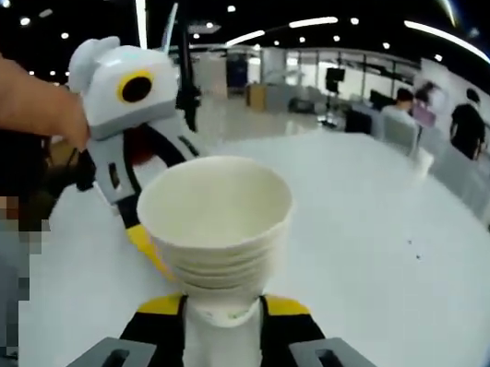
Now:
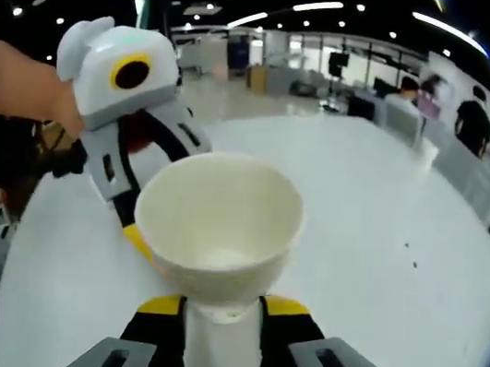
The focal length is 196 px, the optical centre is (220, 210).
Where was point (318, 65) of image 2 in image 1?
[315, 81]
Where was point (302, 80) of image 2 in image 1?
[299, 97]
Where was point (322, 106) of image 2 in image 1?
[320, 122]
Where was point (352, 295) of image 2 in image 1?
[368, 281]
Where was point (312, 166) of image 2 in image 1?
[323, 181]
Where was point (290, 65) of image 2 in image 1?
[287, 82]
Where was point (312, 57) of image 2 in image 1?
[309, 73]
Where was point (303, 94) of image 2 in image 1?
[301, 110]
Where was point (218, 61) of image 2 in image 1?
[217, 79]
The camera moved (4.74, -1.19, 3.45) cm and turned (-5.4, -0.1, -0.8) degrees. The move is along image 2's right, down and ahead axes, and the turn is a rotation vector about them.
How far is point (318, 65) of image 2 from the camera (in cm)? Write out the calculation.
Match in image 1: (315, 81)
Lens distortion: too large to triangulate
Estimated depth ~ 358.6 cm
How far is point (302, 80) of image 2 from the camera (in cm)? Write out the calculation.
Match in image 1: (299, 97)
Lens distortion: too large to triangulate
Estimated depth ~ 396.1 cm
